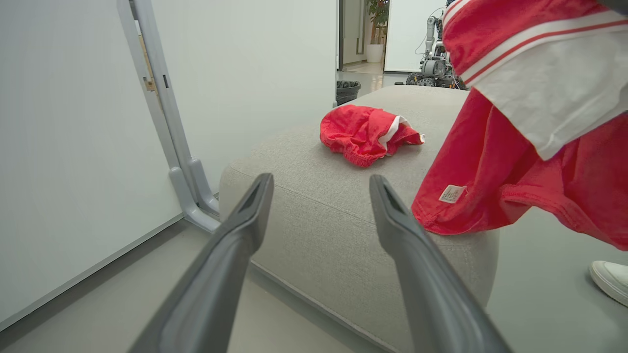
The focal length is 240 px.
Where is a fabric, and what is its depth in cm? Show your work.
Location: (365, 133)
Edge pixels: (320, 128), (405, 144)
Apparent size = √((405 − 320)² + (144 − 128)²) = 86 px
Actual size ≈ 17.0 cm
Depth = focal length × actual size ÷ apparent size = 240 × 17.0 ÷ 86 = 47.4 cm
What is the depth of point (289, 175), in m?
0.461
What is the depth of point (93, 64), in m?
0.509
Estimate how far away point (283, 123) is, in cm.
111.5
